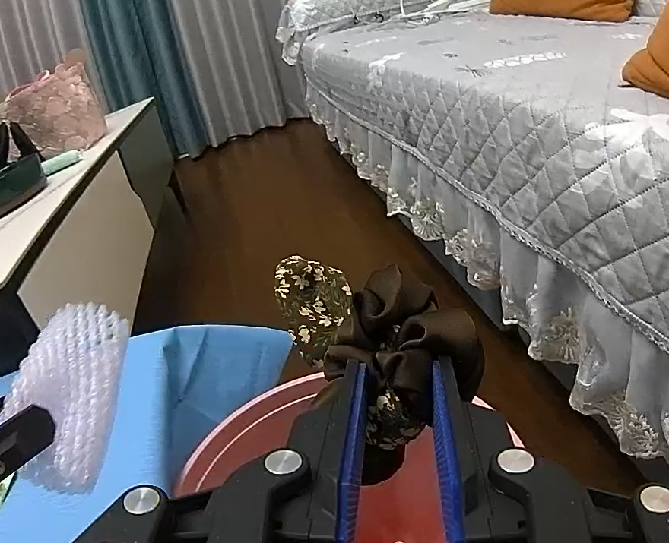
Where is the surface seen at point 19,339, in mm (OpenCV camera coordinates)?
(-325, 70, 395)

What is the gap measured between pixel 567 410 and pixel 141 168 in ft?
3.298

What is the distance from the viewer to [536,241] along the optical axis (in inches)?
16.91

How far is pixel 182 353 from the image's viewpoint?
1.369ft

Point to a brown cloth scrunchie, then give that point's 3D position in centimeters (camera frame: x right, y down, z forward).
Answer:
[397,343], at (1.7, 2.0, 12.7)

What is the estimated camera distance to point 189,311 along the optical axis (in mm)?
1022

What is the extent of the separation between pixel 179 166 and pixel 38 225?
165.8 cm

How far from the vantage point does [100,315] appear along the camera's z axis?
0.687 feet

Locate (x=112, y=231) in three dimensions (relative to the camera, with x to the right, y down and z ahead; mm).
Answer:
(-380, -66, 733)

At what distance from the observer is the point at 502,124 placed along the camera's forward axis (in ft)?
1.433

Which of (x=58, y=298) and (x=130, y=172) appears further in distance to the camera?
(x=130, y=172)

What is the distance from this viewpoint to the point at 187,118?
6.597 feet

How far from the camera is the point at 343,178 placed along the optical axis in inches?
56.98

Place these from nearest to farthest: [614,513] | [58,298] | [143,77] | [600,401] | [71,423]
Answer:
[614,513]
[71,423]
[600,401]
[58,298]
[143,77]

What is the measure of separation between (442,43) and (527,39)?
0.563 feet

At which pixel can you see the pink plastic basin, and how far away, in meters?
[246,431], 0.352 meters

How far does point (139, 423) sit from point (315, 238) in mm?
863

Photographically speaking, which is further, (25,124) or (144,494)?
(25,124)

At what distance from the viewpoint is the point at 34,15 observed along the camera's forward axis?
159.8cm
